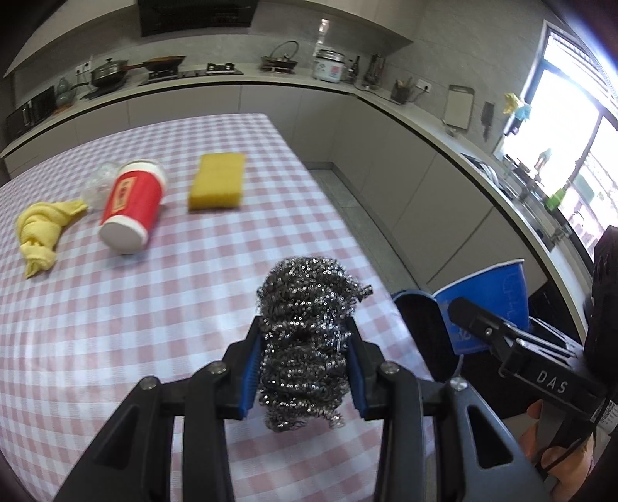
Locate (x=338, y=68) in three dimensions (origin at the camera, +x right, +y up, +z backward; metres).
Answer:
(0.279, 1.462, -1.305)

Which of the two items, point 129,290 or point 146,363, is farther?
point 129,290

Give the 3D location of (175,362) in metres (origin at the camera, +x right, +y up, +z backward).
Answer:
(-0.096, -0.075, -0.150)

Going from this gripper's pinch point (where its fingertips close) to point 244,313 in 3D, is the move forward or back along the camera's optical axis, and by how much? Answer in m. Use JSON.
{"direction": "forward", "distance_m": 0.057}

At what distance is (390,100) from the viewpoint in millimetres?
1504

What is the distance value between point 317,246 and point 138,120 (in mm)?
1620

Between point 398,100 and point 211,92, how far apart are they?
1.53 m

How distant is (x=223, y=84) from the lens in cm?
113.3

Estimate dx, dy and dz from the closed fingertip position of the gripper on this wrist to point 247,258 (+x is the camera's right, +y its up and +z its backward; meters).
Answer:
(-0.052, 0.039, -0.092)

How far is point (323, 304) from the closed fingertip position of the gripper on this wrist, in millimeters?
43

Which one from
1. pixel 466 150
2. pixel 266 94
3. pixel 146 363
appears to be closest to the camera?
pixel 146 363

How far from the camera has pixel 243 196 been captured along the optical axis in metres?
0.28

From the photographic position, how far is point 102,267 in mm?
179

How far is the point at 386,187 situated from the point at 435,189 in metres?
0.42

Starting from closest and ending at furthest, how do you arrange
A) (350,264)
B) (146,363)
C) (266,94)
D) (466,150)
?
(146,363), (350,264), (466,150), (266,94)

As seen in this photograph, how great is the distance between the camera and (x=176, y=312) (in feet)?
0.57

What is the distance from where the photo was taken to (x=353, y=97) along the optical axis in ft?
4.77

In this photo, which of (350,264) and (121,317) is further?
(350,264)

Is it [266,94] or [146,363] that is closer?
[146,363]

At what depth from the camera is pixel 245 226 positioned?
0.25 metres

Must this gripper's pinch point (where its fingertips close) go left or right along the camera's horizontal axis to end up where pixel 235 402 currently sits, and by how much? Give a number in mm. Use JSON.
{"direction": "left", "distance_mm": 20}

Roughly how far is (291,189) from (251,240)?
109 millimetres

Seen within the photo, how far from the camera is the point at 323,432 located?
0.14m

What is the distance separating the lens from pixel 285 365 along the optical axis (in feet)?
0.27

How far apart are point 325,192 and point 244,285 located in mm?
1733

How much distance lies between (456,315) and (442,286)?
1.30 meters

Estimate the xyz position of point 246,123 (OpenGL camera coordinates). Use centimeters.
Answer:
(-11.9, 30.0, -43.3)
